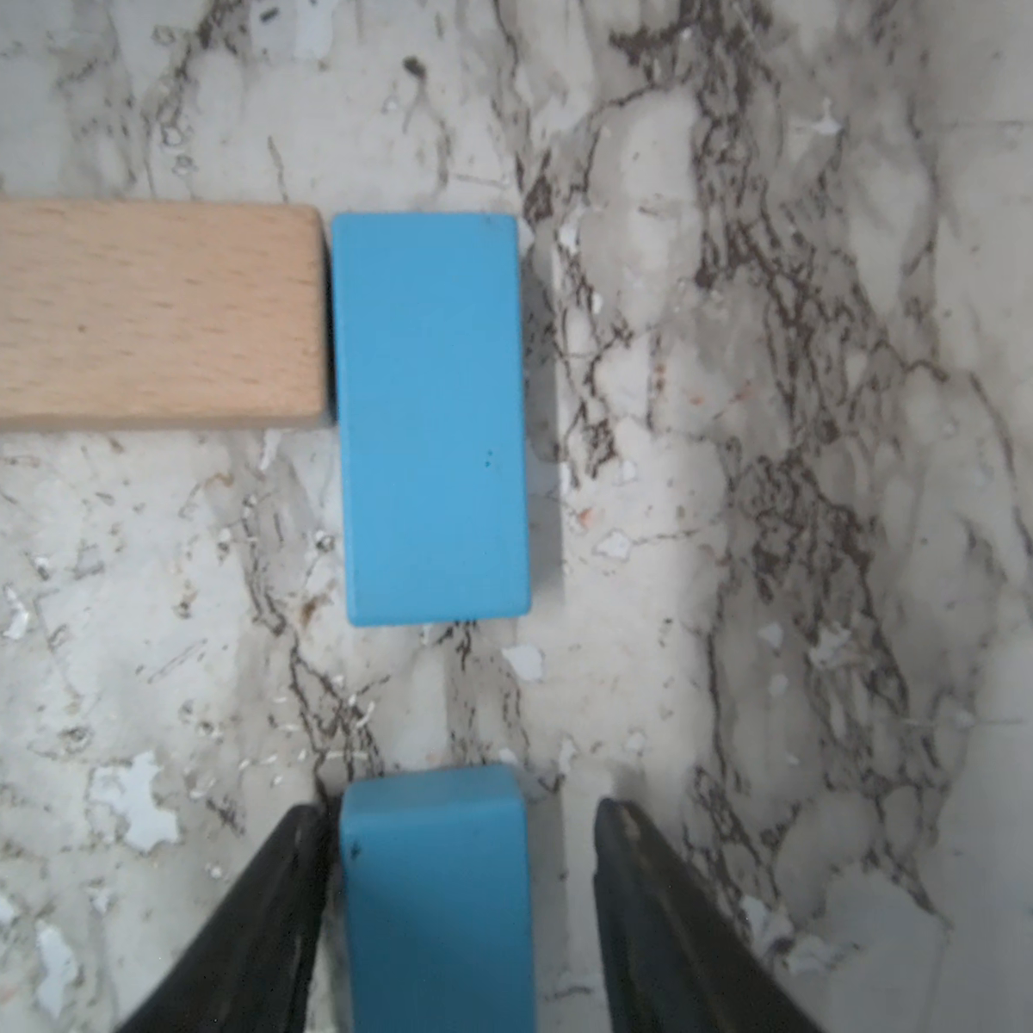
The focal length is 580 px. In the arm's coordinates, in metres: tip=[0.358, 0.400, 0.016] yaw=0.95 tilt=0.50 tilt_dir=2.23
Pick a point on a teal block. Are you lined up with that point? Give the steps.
Teal block: pixel (438, 893)
Spot straight below the gripper: (452, 843)
Gap right in the picture ≈ -0.004 m
Gap up in the picture ≈ -0.003 m
Picture right, in the arm's axes = (cos(yaw), sin(yaw)) = (cos(0.95), sin(0.95)) = (0.582, 0.813)
Picture up, in the arm's axes = (-sin(yaw), cos(yaw)) = (-0.813, 0.582)
Move = gap right × picture right + gap up × picture up = -0.004 × (0.582, 0.813) + (-0.003) × (-0.813, 0.582) = (0.000, -0.005) m
Target = tip + move = (0.358, 0.400) + (0.000, -0.005) = (0.358, 0.395) m
Distance to move = √(0.000² + (-0.005)²) = 0.005 m
Lined up (within 0.02 m)? 0.005 < 0.02, so yes
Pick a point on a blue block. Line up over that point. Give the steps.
Blue block: pixel (429, 415)
Spot straight below the gripper: (452, 843)
Gap right in the picture ≈ -0.005 m
Gap up in the picture ≈ 0.064 m
Picture right, in the arm's axes = (cos(yaw), sin(yaw)) = (cos(0.95), sin(0.95)) = (0.582, 0.813)
Picture up, in the arm's axes = (-sin(yaw), cos(yaw)) = (-0.813, 0.582)
Move = gap right × picture right + gap up × picture up = -0.005 × (0.582, 0.813) + 0.064 × (-0.813, 0.582) = (-0.055, 0.033) m
Target = tip + move = (0.358, 0.400) + (-0.055, 0.033) = (0.303, 0.433) m
Distance to move = √((-0.055)² + 0.033²) = 0.064 m
Already lined up (within 0.02 m)? 0.064 ≥ 0.02, so no
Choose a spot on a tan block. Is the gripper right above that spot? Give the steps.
Tan block: pixel (98, 312)
Spot straight below the gripper: (452, 843)
Gap right in the picture ≈ -0.052 m
Gap up in the picture ≈ 0.076 m
Picture right, in the arm's axes = (cos(yaw), sin(yaw)) = (cos(0.95), sin(0.95)) = (0.582, 0.813)
Picture up, in the arm's axes = (-sin(yaw), cos(yaw)) = (-0.813, 0.582)
Move = gap right × picture right + gap up × picture up = -0.052 × (0.582, 0.813) + 0.076 × (-0.813, 0.582) = (-0.092, 0.002) m
Target = tip + move = (0.358, 0.400) + (-0.092, 0.002) = (0.266, 0.402) m
Distance to move = √((-0.092)² + 0.002²) = 0.092 m
Lined up (within 0.02 m)? 0.092 ≥ 0.02, so no
